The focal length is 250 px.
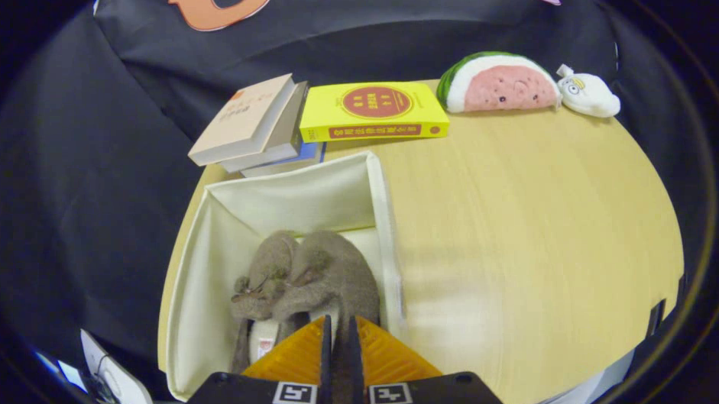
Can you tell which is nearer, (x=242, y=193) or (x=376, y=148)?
(x=242, y=193)

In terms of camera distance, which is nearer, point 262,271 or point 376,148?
point 262,271

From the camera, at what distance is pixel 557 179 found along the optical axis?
322 millimetres

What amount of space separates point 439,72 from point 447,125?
1.248 feet

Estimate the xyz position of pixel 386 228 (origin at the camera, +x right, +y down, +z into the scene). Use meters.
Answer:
(0.018, 0.020, 0.161)

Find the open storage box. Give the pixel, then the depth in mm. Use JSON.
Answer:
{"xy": [221, 223], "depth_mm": 251}

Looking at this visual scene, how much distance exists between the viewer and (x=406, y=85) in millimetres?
481

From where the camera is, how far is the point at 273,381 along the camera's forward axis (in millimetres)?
60

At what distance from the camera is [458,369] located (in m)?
0.195

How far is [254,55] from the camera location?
558 millimetres

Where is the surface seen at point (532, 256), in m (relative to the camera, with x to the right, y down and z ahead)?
(0.229, 0.078, 0.257)

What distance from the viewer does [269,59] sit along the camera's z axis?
57.9 cm

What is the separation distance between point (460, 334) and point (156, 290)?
3.213 ft

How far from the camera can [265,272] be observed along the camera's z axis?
0.831 feet

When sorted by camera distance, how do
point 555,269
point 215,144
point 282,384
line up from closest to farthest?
point 282,384
point 555,269
point 215,144

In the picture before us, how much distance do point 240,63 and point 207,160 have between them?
43.5 cm

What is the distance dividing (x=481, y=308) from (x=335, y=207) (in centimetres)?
21.9

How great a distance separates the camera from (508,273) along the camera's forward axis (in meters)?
0.254
